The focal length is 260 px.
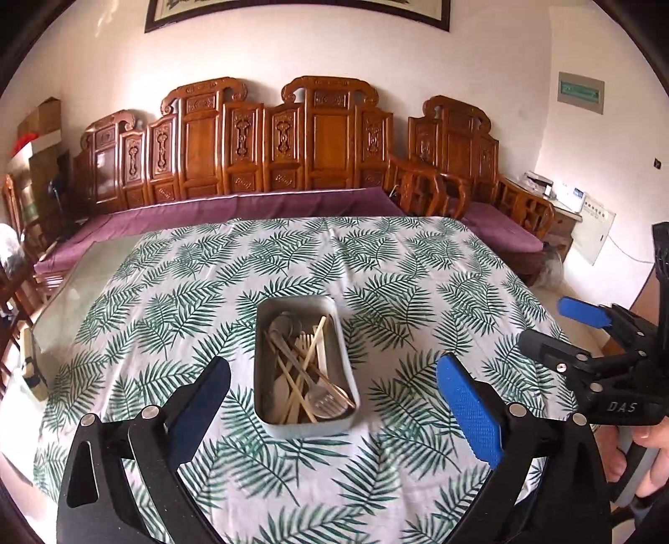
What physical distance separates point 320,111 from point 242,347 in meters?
1.25

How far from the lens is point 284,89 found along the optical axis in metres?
1.03

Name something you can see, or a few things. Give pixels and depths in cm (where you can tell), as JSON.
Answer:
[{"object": "leaf-print tablecloth", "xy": [418, 272], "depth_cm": 56.8}, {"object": "grey metal tin", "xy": [334, 368], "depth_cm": 36.1}, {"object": "green sign", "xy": [582, 90]}]

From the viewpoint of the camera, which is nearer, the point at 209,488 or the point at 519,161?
the point at 209,488

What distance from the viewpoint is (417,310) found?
47.2cm

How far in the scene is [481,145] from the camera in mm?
1284

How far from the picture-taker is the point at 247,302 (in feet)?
1.51

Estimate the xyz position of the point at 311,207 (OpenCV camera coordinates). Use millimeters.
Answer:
(-99, -338, 1084)

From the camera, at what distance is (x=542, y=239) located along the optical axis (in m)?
1.07

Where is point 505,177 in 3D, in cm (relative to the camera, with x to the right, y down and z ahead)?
(126.6, -79.6, 147.0)

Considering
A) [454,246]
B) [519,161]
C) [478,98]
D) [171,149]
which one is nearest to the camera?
[454,246]

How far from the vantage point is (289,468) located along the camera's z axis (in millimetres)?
243

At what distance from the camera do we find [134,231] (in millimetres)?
903

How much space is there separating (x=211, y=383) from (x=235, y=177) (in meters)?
1.35

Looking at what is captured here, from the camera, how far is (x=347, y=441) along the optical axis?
278 millimetres

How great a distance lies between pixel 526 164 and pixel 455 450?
2133 mm

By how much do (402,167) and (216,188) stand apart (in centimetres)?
96.6

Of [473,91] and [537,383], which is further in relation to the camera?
[473,91]
